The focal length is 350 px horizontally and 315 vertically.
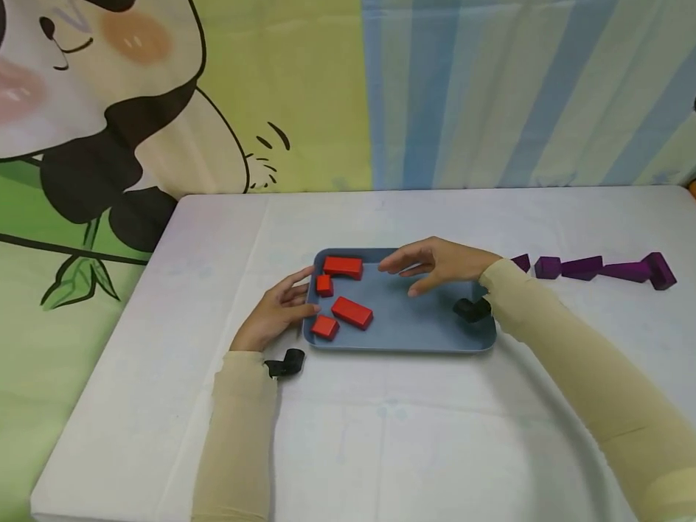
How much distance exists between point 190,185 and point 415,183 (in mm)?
479

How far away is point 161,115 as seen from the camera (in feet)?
1.947

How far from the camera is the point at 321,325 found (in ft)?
1.666

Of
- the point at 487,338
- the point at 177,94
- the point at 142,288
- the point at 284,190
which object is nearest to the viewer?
the point at 487,338

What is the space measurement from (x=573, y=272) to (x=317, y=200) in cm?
47.7

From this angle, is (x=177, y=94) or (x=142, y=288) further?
(x=142, y=288)

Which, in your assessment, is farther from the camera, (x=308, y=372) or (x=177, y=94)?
(x=177, y=94)

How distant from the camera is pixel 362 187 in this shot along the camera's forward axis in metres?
0.694

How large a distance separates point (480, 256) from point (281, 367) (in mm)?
308

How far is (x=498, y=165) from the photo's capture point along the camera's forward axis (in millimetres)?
624

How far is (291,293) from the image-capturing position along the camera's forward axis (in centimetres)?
54.1

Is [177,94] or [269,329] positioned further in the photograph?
[177,94]

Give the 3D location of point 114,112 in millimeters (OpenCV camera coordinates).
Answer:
(-391, -276, 587)

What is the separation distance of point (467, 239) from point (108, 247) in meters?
0.618

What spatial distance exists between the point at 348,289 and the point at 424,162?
0.942ft

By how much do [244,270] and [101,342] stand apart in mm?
251

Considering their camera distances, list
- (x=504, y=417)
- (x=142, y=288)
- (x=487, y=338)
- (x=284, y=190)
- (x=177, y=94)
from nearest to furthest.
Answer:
(x=504, y=417), (x=487, y=338), (x=177, y=94), (x=142, y=288), (x=284, y=190)

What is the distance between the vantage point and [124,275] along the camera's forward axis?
0.625 m

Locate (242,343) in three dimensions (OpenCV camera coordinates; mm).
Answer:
(-136, 119, 451)

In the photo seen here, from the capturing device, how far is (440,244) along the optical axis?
17.50 inches

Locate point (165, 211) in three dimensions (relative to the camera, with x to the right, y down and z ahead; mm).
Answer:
(-374, -114, 718)

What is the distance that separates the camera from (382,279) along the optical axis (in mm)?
571

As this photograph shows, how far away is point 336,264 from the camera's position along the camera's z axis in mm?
569
